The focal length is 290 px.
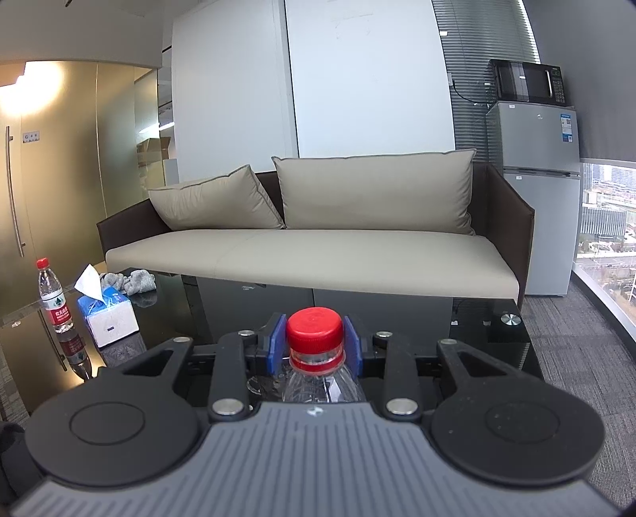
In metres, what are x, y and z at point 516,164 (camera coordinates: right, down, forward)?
(1.113, -0.479, 1.289)

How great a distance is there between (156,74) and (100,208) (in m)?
2.136

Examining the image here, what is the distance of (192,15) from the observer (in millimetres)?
1789

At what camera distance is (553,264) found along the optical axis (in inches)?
51.70

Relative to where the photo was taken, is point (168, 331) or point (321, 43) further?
point (321, 43)

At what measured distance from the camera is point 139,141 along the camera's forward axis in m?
3.449

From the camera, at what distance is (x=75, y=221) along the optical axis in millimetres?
2550

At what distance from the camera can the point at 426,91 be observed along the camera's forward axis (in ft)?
4.868

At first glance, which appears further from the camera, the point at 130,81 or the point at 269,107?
the point at 130,81

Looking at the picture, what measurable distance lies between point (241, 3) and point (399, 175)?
1.858 metres

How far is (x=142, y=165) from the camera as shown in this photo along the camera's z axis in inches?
139.38

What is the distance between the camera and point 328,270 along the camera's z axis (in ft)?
3.296

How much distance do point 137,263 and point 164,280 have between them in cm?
70.1

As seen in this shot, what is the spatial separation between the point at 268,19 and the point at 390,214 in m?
1.672

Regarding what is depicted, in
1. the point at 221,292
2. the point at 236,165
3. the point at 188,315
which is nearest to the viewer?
the point at 188,315

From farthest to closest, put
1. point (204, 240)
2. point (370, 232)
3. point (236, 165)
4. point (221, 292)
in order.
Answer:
point (236, 165), point (204, 240), point (370, 232), point (221, 292)

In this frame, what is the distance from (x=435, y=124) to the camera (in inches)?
60.23

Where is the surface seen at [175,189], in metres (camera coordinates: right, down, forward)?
(-0.959, -0.428, 1.856)

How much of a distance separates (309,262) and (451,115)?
1235mm

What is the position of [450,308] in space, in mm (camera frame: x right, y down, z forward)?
(289, 120, 570)

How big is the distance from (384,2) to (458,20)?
616 millimetres

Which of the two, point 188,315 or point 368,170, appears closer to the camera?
point 188,315

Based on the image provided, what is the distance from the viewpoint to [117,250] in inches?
64.16
